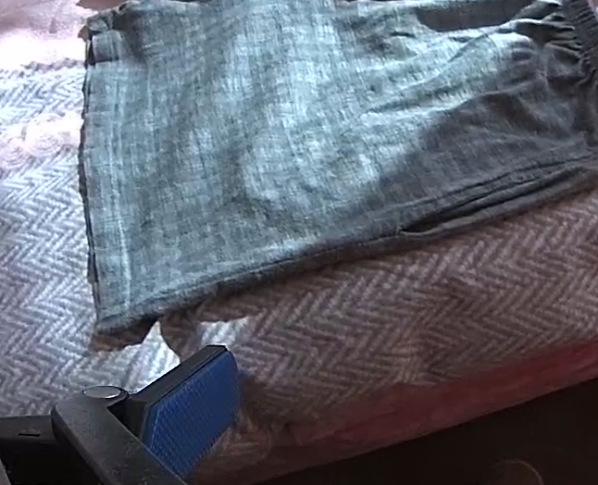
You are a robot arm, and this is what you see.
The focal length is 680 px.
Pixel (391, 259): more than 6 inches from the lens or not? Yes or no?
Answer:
Yes
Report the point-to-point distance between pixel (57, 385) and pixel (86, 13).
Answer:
12.1 inches
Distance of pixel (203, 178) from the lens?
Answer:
16.7 inches
